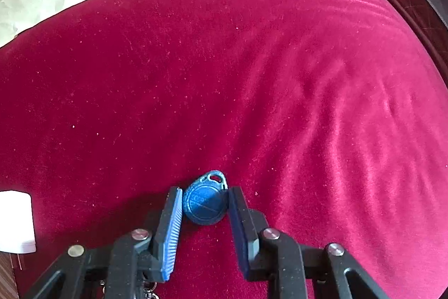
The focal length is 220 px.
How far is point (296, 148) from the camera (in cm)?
14.6
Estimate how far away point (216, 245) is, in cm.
12.6
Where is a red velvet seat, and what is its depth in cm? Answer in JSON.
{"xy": [244, 70], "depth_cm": 16.6}
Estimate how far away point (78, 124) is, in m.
0.16
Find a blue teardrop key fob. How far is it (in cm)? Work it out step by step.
Position in the image: (206, 205)
Edges: (205, 173), (205, 225)
Apparent size = 225 − 173 = 52 px
Real size ≈ 3.1 cm
Depth = focal length × real size ÷ apparent size = 220 × 3.1 ÷ 52 = 13.1 cm
